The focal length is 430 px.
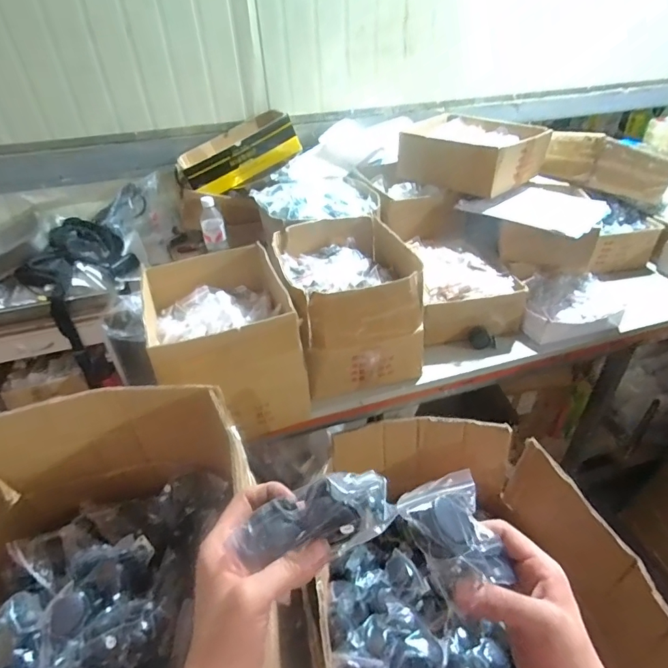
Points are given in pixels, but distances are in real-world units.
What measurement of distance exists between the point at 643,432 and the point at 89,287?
6.138 ft

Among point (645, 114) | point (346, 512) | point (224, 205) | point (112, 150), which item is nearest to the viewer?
point (346, 512)

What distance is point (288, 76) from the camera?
140.3 cm

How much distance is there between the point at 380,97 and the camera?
1535 mm

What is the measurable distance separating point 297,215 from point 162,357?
0.53m

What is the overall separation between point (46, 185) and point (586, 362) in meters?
1.75

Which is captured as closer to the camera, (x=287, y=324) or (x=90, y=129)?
(x=287, y=324)

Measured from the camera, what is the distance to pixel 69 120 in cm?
129.9

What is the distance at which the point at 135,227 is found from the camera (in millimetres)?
1436

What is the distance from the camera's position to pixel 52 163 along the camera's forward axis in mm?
1345

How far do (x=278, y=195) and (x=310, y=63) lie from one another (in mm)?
626

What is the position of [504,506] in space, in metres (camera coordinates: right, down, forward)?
(0.347, 0.351, 0.879)

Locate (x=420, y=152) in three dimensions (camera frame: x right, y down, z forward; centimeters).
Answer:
(23.8, -49.8, 118.1)

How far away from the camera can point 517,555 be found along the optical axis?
0.36 metres

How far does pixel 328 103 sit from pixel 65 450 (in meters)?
1.34

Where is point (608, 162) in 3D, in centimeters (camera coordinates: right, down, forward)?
(75.6, -47.2, 118.6)

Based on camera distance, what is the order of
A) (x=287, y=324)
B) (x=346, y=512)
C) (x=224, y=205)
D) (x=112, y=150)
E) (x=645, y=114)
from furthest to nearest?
1. (x=645, y=114)
2. (x=112, y=150)
3. (x=224, y=205)
4. (x=287, y=324)
5. (x=346, y=512)

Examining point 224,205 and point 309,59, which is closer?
point 224,205

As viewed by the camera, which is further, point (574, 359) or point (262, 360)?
point (574, 359)

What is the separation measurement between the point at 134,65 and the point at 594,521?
5.191 ft

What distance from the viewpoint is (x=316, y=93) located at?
57.44 inches

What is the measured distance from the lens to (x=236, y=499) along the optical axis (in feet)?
1.14

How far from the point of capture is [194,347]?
66.2 cm
